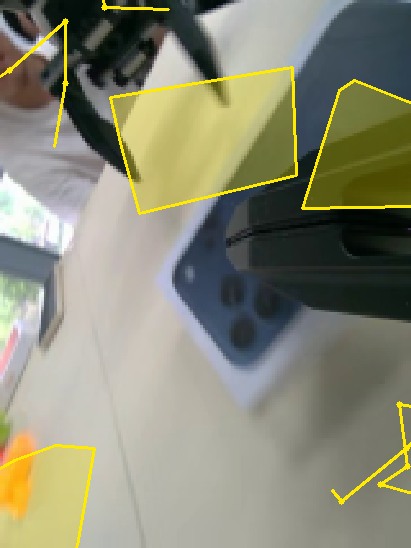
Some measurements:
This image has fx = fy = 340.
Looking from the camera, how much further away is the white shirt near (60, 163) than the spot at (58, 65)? Around 24.2 inches
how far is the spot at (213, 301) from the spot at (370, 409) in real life Around 3.0 inches
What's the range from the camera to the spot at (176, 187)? Around 11.7 inches
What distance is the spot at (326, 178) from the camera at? Around 2.4 inches
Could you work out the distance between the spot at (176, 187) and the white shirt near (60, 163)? Around 25.7 inches
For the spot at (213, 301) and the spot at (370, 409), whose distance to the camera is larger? The spot at (213, 301)
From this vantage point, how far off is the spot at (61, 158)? Around 32.4 inches
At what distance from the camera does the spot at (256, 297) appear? Around 5.4 inches
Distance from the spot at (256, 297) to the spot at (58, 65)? Around 7.5 inches
